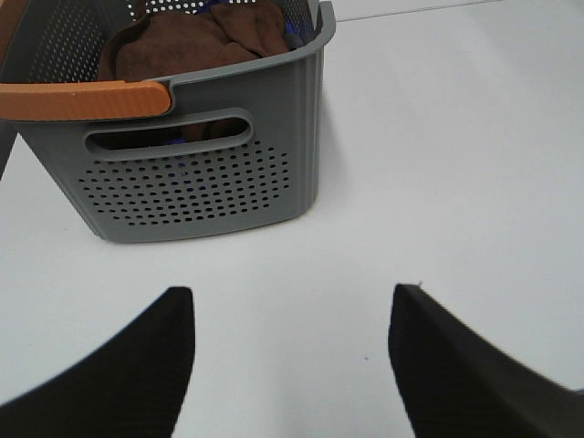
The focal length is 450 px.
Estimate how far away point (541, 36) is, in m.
0.638
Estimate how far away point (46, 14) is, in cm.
44.4
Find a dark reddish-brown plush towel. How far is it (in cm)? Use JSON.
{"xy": [183, 41], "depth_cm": 43.3}
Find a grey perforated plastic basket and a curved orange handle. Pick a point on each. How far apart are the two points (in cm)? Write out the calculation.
Grey perforated plastic basket: pixel (202, 192), depth: about 38.1 cm
Curved orange handle: pixel (83, 99), depth: about 28.9 cm
Offset in the image plane: about 8.1 cm
Depth offset = 38.1 - 28.9 = 9.2 cm
Straight-line distance = sqrt(offset in the image plane^2 + depth offset^2) = sqrt(8.1^2 + 9.2^2) = 12.3 cm
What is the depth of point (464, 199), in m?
0.456
